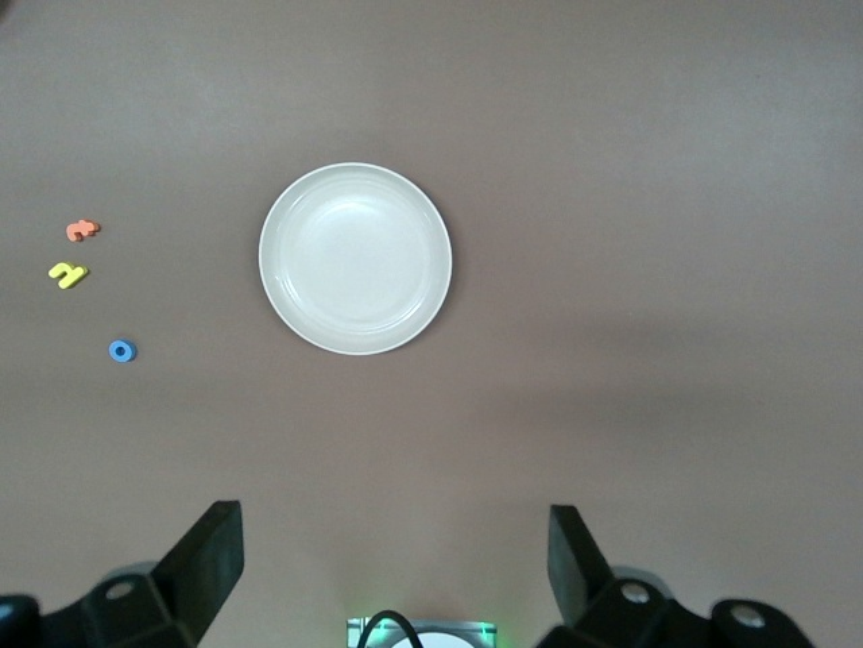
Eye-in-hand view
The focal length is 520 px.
Prompt: Along the approach vector, what's the offset from the TCP to the beige plate at (355,258)?
1. 16.0 inches 2. 42.3 inches 3. 26.0 inches
Response: 1

Prompt: Which side of the fingers is the beige plate at (355,258) on, and how far over?
1. 2.8 inches right 2. 2.8 inches left
Response: 2

Prompt: For the hand to aim right at the beige plate at (355,258), up or down according to its camera?
1. down 2. up
Response: 2

